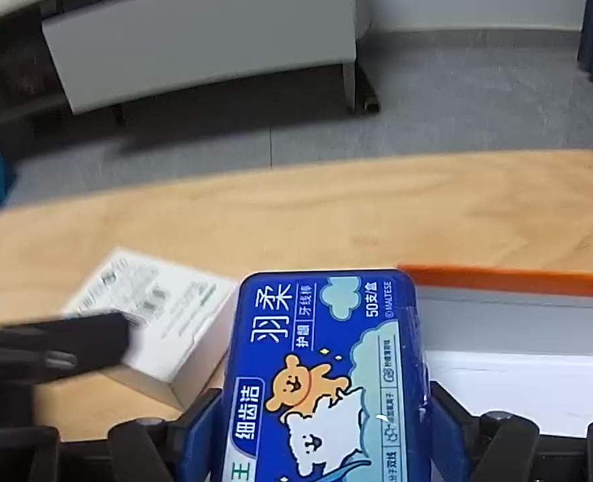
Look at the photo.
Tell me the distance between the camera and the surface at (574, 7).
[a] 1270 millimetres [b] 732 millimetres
a
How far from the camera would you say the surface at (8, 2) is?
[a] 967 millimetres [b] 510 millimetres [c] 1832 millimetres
a
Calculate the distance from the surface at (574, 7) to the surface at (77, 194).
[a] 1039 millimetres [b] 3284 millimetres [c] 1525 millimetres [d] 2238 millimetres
c
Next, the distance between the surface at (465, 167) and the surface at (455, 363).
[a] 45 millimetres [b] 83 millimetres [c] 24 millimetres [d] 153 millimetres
d
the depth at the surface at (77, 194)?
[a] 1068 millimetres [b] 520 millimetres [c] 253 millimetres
a
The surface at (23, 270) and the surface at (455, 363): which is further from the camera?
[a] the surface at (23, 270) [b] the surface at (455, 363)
a
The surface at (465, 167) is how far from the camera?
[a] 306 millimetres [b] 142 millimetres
a
